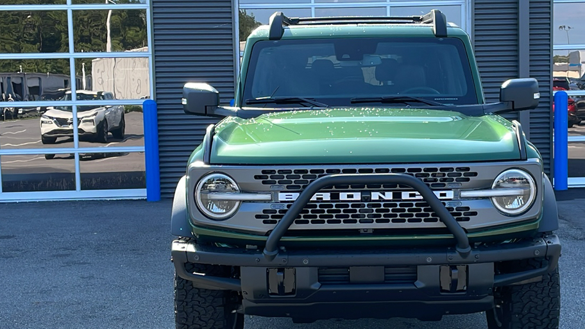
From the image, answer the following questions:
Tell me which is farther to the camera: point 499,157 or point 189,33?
point 189,33

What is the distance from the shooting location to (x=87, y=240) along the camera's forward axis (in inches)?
374

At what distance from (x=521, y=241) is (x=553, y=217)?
23 cm

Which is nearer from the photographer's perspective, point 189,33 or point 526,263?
point 526,263

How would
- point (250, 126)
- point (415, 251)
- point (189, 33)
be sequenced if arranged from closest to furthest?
point (415, 251) < point (250, 126) < point (189, 33)

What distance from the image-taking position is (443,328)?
226 inches

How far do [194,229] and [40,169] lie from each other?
31.0 ft

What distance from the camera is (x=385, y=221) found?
4.28 metres

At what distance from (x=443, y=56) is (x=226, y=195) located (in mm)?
2133

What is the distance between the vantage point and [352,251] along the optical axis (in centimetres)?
424

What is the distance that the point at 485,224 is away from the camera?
4.27 metres

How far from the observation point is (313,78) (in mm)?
5784

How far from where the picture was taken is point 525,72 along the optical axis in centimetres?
1288

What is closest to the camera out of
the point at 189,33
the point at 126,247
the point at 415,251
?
the point at 415,251

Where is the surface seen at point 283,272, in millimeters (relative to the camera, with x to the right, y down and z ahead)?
(-39, 500, 4217)

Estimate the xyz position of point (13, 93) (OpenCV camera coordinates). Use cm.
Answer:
(-397, -101, 1333)

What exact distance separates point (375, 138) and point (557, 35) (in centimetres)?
958

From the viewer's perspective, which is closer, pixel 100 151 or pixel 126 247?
pixel 126 247

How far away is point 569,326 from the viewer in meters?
5.66

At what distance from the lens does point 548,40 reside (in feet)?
42.8

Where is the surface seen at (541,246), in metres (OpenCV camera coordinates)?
(1.18, 0.39, 4.28)

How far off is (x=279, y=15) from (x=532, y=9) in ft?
25.7

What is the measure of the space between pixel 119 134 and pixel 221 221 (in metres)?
9.22
